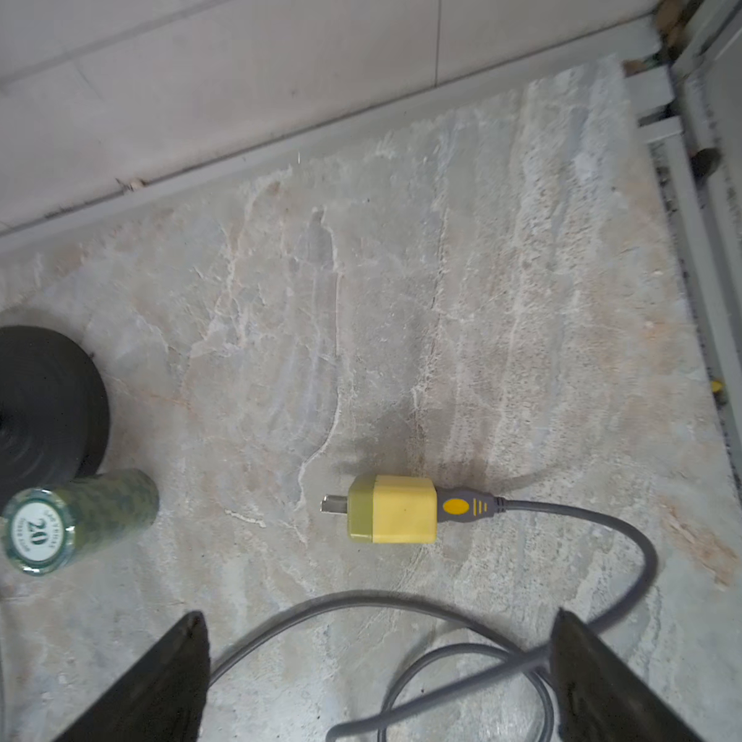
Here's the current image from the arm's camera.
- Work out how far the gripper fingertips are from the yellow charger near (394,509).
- Around 11.2cm, I'd say.
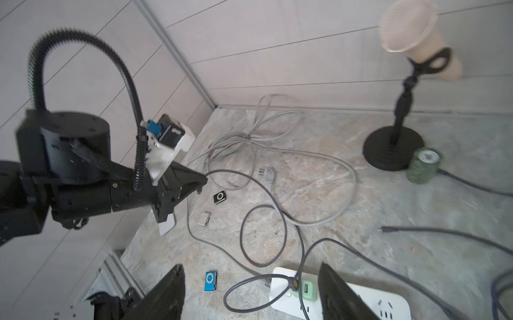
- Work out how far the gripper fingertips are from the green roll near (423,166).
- Around 40.7cm, I'd say.
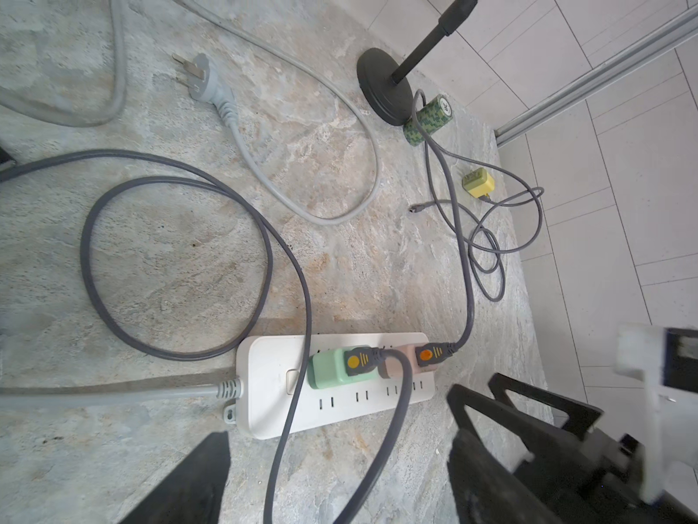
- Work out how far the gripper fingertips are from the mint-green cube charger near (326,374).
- Around 13.4cm, I'd say.
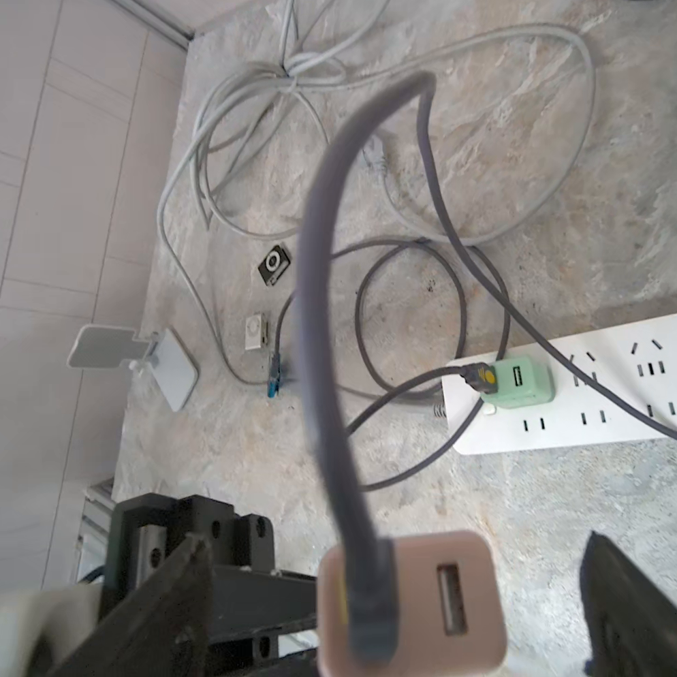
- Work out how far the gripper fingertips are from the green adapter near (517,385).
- Around 23.9cm, I'd say.
